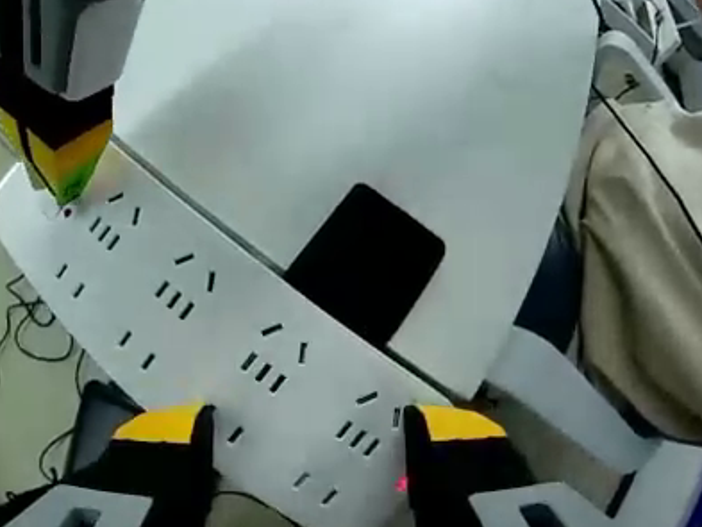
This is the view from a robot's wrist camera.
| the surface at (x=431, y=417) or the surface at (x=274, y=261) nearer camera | surface at (x=431, y=417) |
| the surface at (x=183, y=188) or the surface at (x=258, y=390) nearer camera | surface at (x=258, y=390) |
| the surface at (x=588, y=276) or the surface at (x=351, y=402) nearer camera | surface at (x=351, y=402) |
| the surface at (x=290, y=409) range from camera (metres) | 0.124 |
